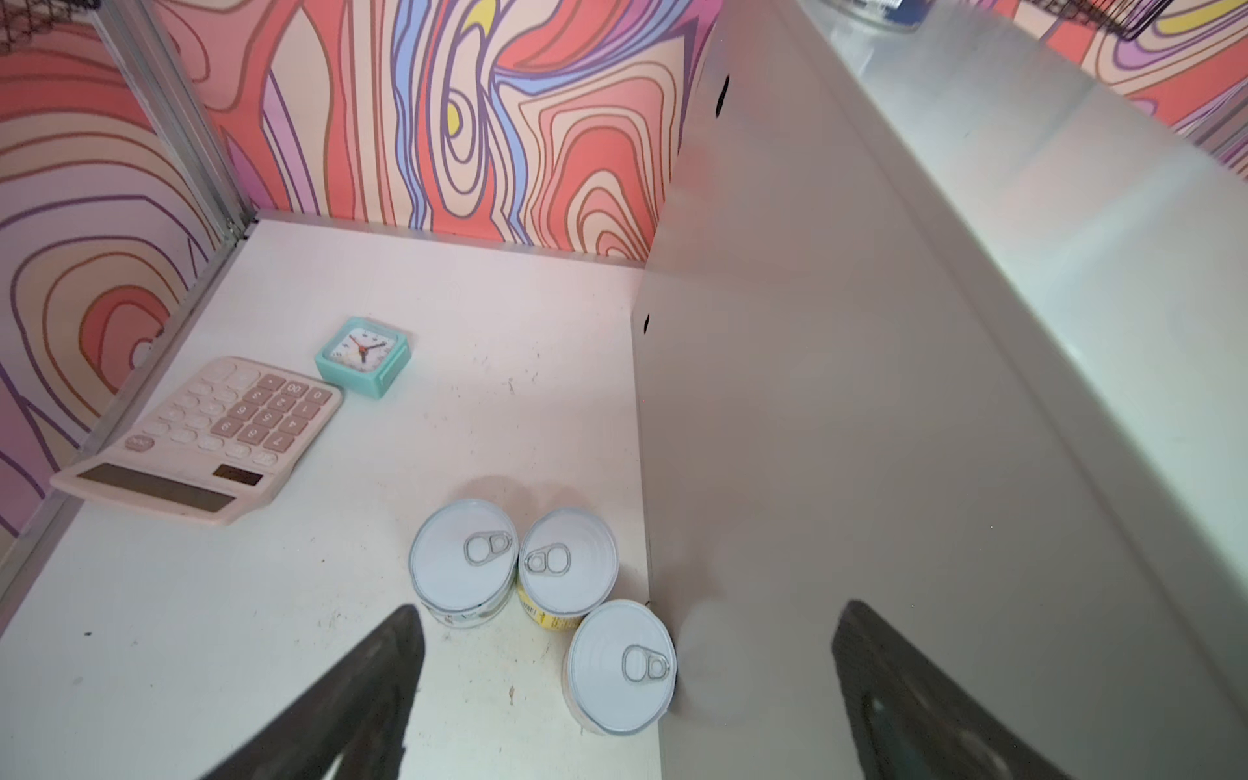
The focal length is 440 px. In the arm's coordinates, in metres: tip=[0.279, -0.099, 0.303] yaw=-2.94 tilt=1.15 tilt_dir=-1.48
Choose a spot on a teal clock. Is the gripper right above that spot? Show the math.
Teal clock: pixel (366, 355)
Spot straight below the gripper: (528, 721)
Gap right in the image ≈ -0.194 m
Gap up in the image ≈ 0.270 m
Image right, in the arm's axes = (cos(yaw), sin(yaw)) = (cos(-2.94), sin(-2.94)) = (-0.980, -0.200)
Image up, in the arm's axes = (-sin(yaw), cos(yaw)) = (0.200, -0.980)
Move = gap right · image right + gap up · image up = -0.194 · (-0.980, -0.200) + 0.270 · (0.200, -0.980) = (0.244, -0.226) m
New position = tip + move = (0.279, -0.099) + (0.244, -0.226) = (0.523, -0.325) m
Distance to move = √(0.244² + (-0.226)²) = 0.333 m
Lined up (within 0.02 m)? 0.333 ≥ 0.02, so no
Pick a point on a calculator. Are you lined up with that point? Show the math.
Calculator: pixel (205, 459)
Spot straight below the gripper: (528, 721)
Gap right in the image ≈ -0.272 m
Gap up in the image ≈ 0.156 m
Image right, in the arm's axes = (cos(yaw), sin(yaw)) = (cos(-2.94), sin(-2.94)) = (-0.980, -0.200)
Image up, in the arm's axes = (-sin(yaw), cos(yaw)) = (0.200, -0.980)
Move = gap right · image right + gap up · image up = -0.272 · (-0.980, -0.200) + 0.156 · (0.200, -0.980) = (0.298, -0.098) m
New position = tip + move = (0.279, -0.099) + (0.298, -0.098) = (0.577, -0.197) m
Distance to move = √(0.298² + (-0.098)²) = 0.314 m
Lined up (within 0.02 m)? 0.314 ≥ 0.02, so no
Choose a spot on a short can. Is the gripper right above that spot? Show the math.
Short can: pixel (465, 548)
Spot straight below the gripper: (528, 721)
Gap right in the image ≈ -0.061 m
Gap up in the image ≈ 0.092 m
Image right, in the arm's axes = (cos(yaw), sin(yaw)) = (cos(-2.94), sin(-2.94)) = (-0.980, -0.200)
Image up, in the arm's axes = (-sin(yaw), cos(yaw)) = (0.200, -0.980)
Move = gap right · image right + gap up · image up = -0.061 · (-0.980, -0.200) + 0.092 · (0.200, -0.980) = (0.078, -0.078) m
New position = tip + move = (0.279, -0.099) + (0.078, -0.078) = (0.357, -0.177) m
Distance to move = √(0.078² + (-0.078)²) = 0.110 m
Lined up (within 0.02 m)? 0.110 ≥ 0.02, so no
